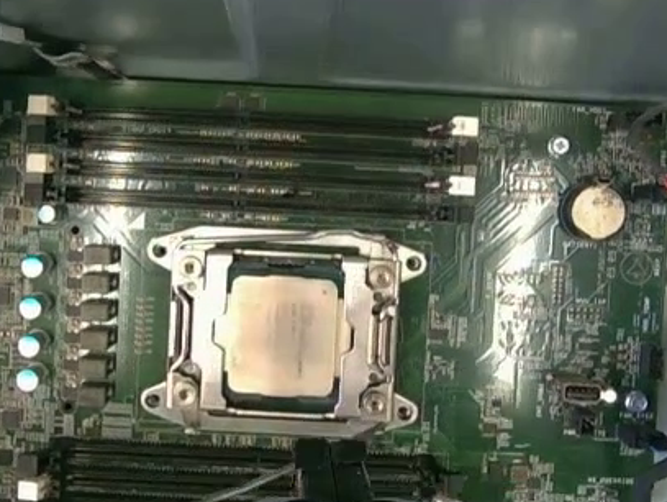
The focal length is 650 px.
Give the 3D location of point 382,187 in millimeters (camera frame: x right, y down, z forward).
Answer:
(18, -23, 239)

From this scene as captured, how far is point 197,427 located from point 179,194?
86mm

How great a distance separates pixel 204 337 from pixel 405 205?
0.287 ft

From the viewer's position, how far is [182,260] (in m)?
0.231

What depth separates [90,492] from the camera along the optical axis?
0.238m

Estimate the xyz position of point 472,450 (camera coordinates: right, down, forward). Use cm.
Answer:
(5.2, 7.5, 25.2)

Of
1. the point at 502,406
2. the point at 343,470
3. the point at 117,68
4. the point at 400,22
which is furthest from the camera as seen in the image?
the point at 502,406

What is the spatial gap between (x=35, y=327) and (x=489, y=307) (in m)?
0.169

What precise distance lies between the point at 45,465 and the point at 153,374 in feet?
0.156

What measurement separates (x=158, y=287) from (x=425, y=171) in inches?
4.23

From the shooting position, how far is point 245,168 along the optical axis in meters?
0.235

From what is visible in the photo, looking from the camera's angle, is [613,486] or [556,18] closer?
[556,18]

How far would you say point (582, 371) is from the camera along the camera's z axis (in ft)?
0.831

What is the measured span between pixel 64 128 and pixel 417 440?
0.173 m

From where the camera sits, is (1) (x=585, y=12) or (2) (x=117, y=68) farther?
(2) (x=117, y=68)

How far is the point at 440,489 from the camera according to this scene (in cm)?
23.8

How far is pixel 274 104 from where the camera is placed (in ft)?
0.780

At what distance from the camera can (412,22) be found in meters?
0.161

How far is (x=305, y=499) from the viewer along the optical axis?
12.1 centimetres

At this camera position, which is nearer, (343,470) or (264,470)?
(343,470)

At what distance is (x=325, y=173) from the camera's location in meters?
0.238

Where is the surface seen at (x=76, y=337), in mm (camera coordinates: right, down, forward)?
(-95, 32, 237)

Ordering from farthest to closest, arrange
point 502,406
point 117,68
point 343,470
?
point 502,406 > point 117,68 > point 343,470
